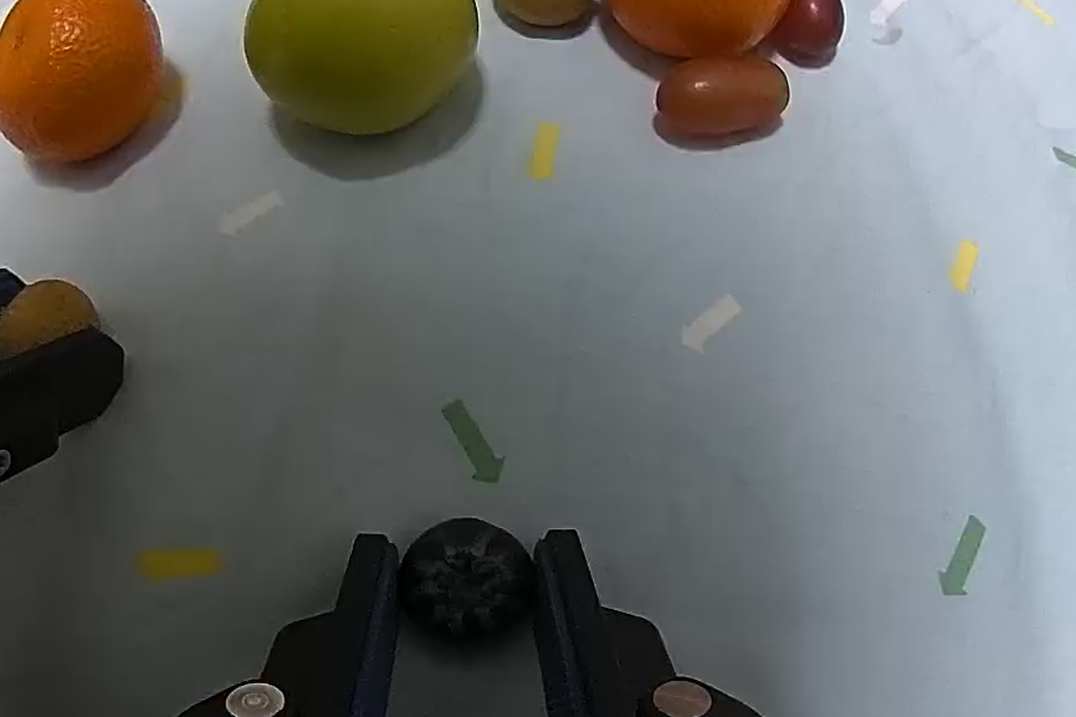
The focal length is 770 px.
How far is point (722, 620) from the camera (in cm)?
12.0
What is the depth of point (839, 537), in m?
0.12
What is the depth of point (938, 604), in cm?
11.5
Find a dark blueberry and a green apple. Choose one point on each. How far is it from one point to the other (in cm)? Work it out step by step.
Dark blueberry: at (462, 578), depth ≈ 11.3 cm
Green apple: at (365, 18), depth ≈ 13.2 cm
Gap across the image ≈ 9.8 cm
Depth gap = 13.2 − 11.3 = 1.9 cm
Distance = √(gap across the image² + depth gap²) = √(9.8² + 1.9²) = 10.0 cm
